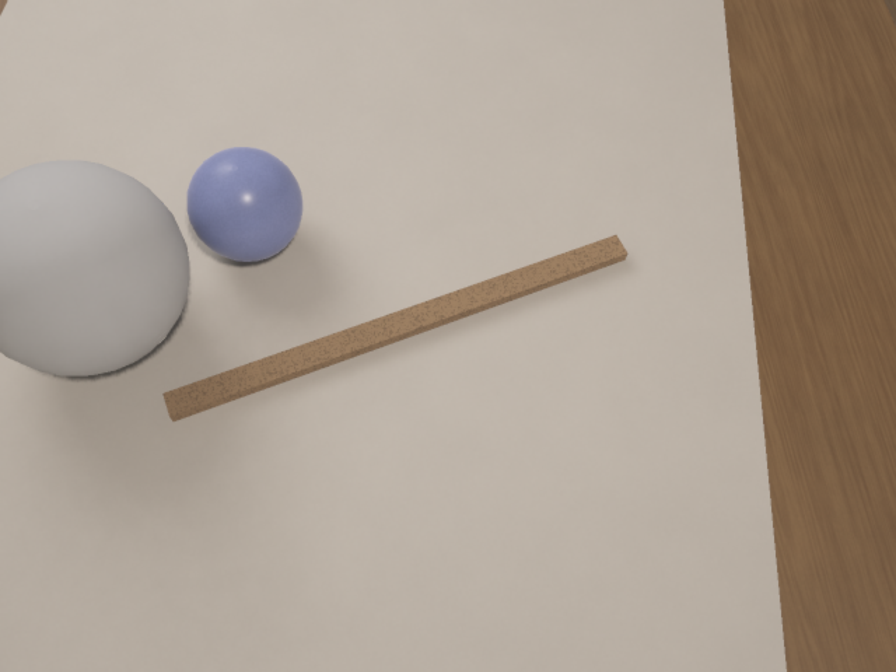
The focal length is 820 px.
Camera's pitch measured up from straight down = 28 deg
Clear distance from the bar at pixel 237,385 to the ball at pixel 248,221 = 0.03 m
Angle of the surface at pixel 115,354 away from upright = 4 deg
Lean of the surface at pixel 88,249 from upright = 54 deg
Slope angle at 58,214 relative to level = 10 deg
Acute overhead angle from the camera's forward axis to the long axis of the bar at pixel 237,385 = 63 deg
